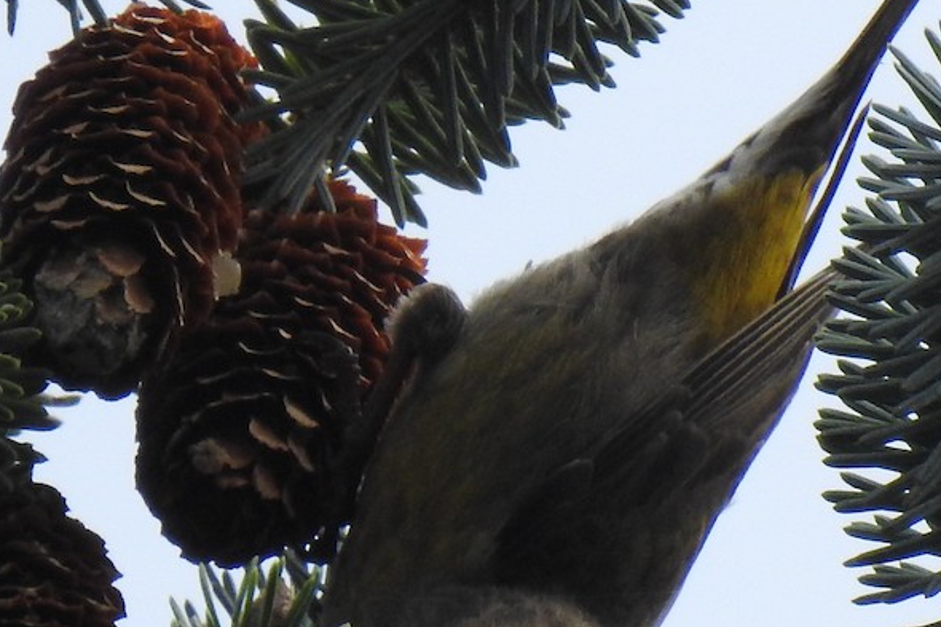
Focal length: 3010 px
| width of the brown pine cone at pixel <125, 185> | 3.3 cm |
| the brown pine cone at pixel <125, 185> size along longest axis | 5.3 cm |
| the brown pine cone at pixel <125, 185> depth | 40.6 cm |
